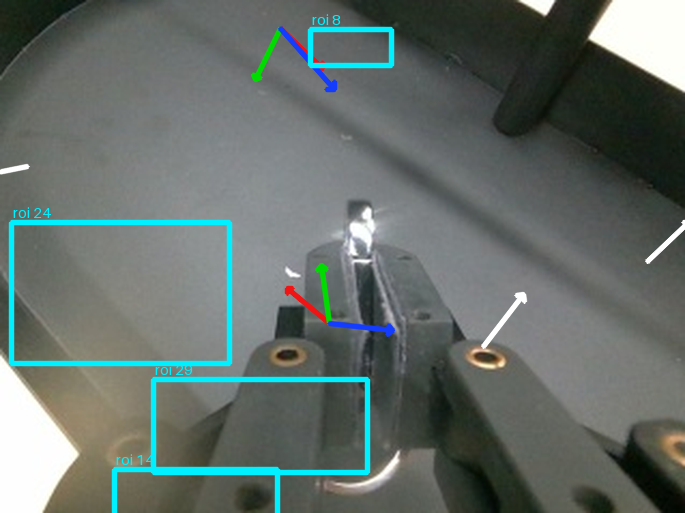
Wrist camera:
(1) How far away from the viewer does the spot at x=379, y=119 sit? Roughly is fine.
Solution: 0.15 m.
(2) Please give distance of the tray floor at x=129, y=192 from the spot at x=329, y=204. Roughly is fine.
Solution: 0.06 m.
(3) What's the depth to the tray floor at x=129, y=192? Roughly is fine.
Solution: 0.14 m.
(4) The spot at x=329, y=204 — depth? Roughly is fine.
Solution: 0.14 m.
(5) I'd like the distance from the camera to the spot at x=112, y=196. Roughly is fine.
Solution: 0.14 m.
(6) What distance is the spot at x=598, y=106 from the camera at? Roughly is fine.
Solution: 0.14 m.
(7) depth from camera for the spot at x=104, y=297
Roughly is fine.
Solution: 0.13 m.
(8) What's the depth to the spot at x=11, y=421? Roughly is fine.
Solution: 0.11 m.
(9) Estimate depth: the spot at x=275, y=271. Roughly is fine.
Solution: 0.13 m.
